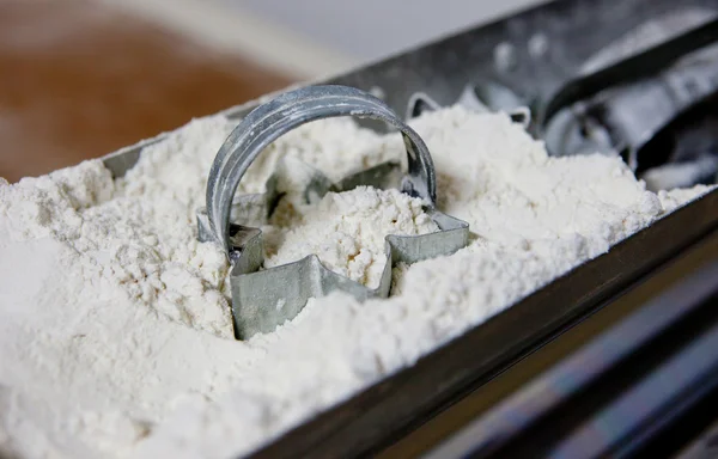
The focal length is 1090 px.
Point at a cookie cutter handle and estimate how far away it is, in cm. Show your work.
Pixel: (293, 118)
Opposite edges: (212, 164), (411, 128)
Span in the image = √((411 − 212)² + (164 − 128)²) = 202 px
True span ≈ 5.4 cm
Distance = focal length × true span / span in the image = 1090 × 5.4 / 202 = 29.1 cm
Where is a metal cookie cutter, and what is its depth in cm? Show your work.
Pixel: (310, 273)
Opposite edges: (231, 273), (411, 129)
Span in the image = √((411 − 231)² + (273 − 129)²) = 231 px
True span ≈ 6.3 cm
Distance = focal length × true span / span in the image = 1090 × 6.3 / 231 = 29.7 cm
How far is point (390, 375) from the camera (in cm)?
26.3
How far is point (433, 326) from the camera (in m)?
0.270
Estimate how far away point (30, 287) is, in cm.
28.9
